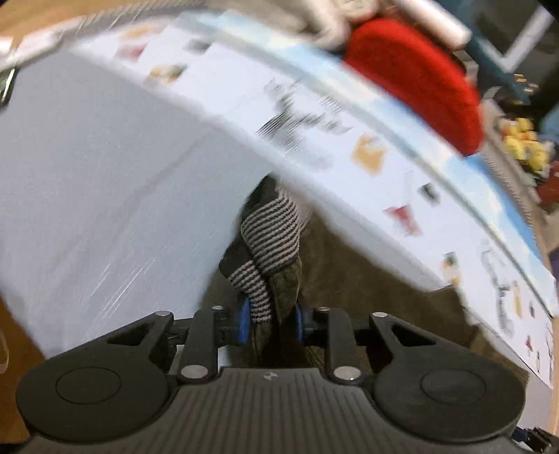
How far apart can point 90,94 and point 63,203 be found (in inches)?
8.46

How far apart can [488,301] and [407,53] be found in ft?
2.30

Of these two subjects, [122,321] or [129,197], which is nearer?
[122,321]

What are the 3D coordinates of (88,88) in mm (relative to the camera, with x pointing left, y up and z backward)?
(297, 233, -291)

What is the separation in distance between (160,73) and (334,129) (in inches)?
13.16

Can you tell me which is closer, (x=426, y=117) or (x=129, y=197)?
(x=129, y=197)

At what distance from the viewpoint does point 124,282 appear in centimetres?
19.8

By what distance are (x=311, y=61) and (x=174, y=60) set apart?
38.8 centimetres

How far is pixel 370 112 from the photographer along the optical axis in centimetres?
55.9

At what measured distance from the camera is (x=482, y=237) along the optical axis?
514mm

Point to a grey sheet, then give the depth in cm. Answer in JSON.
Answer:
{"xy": [87, 182], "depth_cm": 22.7}

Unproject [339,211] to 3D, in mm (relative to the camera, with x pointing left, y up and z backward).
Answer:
(-89, 29, -340)

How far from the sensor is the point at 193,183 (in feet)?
0.90

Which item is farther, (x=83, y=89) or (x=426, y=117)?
(x=426, y=117)

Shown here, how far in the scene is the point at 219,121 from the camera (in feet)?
1.13

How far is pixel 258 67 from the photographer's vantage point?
48.3 cm

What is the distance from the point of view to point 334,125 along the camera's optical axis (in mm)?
458

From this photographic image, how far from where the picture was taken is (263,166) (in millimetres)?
329
